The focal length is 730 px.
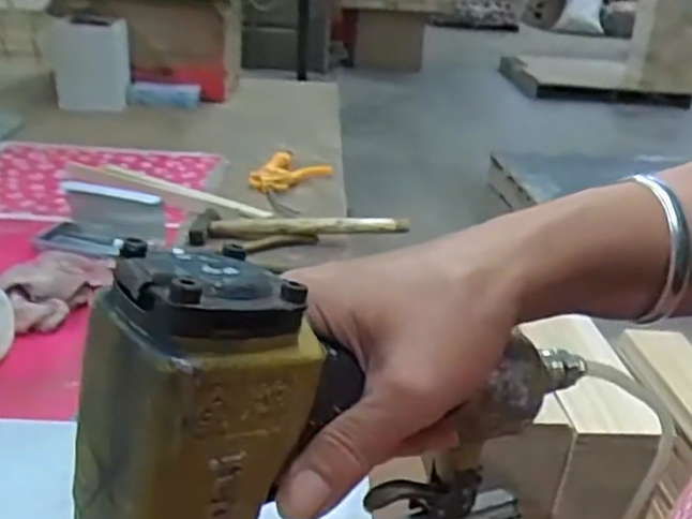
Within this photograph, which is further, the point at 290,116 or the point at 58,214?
the point at 290,116

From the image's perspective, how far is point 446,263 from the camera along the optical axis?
0.873 feet

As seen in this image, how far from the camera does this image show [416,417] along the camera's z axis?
0.815 ft

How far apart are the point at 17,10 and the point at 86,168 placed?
147.5 cm

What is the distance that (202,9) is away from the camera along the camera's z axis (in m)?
1.370

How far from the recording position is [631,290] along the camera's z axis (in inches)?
11.71

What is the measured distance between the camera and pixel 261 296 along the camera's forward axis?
0.215 metres

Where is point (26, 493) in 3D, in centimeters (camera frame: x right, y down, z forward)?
(-19.4, 14.2, 44.6)

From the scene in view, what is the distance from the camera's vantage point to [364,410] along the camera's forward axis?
0.810 ft

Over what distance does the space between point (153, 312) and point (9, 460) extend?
1.096ft

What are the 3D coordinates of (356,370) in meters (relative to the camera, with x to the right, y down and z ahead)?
(0.004, 0.039, 0.260)

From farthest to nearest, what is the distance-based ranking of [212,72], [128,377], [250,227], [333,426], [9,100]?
[212,72] > [9,100] > [250,227] > [333,426] > [128,377]

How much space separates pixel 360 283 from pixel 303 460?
6.5cm

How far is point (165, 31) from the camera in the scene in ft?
4.435

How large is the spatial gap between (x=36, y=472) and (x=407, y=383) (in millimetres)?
318

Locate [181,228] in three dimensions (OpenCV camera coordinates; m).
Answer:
(-0.199, -0.037, 0.888)

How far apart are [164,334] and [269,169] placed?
846 mm

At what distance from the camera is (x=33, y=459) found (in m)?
0.470

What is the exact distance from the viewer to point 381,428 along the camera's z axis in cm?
24.6

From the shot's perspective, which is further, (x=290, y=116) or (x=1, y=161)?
(x=290, y=116)

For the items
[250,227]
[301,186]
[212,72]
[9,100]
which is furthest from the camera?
[212,72]

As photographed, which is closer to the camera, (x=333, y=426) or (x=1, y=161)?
(x=333, y=426)
